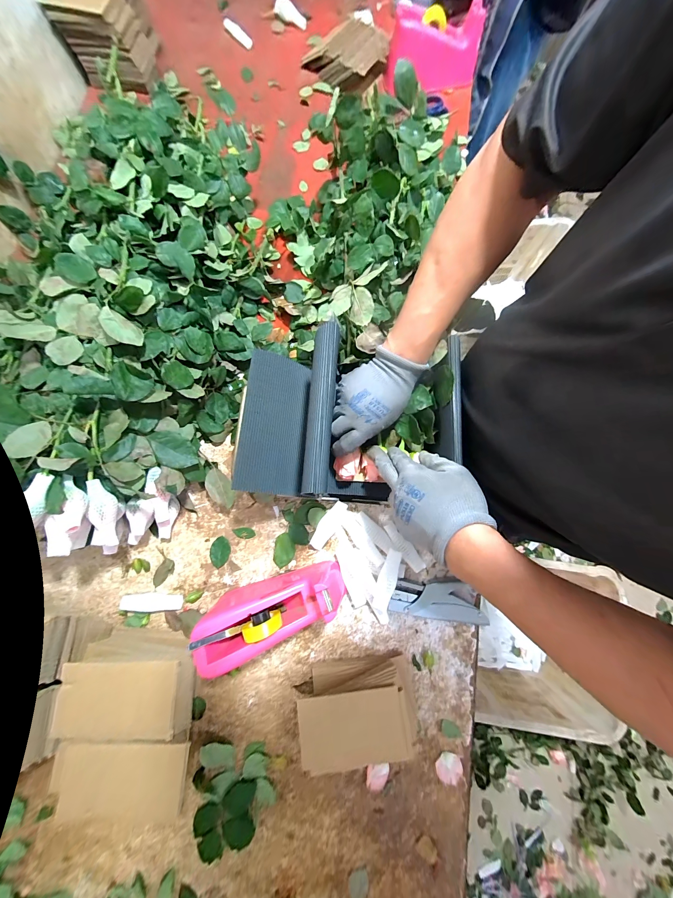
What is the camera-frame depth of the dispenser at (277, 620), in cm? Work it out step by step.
Edge pixels: (191, 651), (342, 574)
Real size parallel to the image plane ≈ 24.3 cm
Size in the image = √((342 − 191)² + (651 − 574)²) = 169 px
Focal length ≈ 280 px
Distance from the camera = focal length × real size / size in the image = 280 × 24.3 / 169 = 40.3 cm
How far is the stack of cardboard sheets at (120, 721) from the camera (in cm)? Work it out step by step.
Edge pixels: (101, 620), (101, 822)
Real size parallel to the image plane ≈ 28.0 cm
Size in the image = 822 − 620 = 202 px
Distance from the camera = focal length × real size / size in the image = 280 × 28.0 / 202 = 38.8 cm
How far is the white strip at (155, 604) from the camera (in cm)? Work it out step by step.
Edge pixels: (119, 603), (183, 603)
Real size parallel to the image plane ≈ 10.2 cm
Size in the image = 183 − 119 = 64 px
Distance from the camera = focal length × real size / size in the image = 280 × 10.2 / 64 = 44.6 cm
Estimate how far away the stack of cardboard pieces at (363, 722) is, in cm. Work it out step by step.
Edge pixels: (356, 658), (356, 770)
Real size parallel to the image plane ≈ 15.7 cm
Size in the image = 770 − 658 = 112 px
Distance from the camera = focal length × real size / size in the image = 280 × 15.7 / 112 = 39.2 cm
